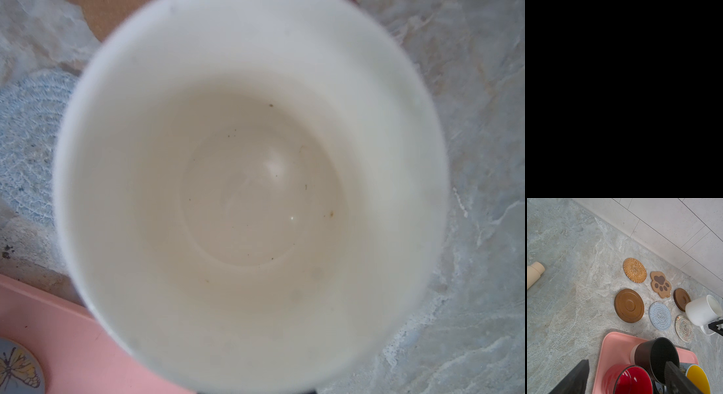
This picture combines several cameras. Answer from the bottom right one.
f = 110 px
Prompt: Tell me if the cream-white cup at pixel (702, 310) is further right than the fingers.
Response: Yes.

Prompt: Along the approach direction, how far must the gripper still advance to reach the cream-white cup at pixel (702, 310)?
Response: Around 0.270 metres.

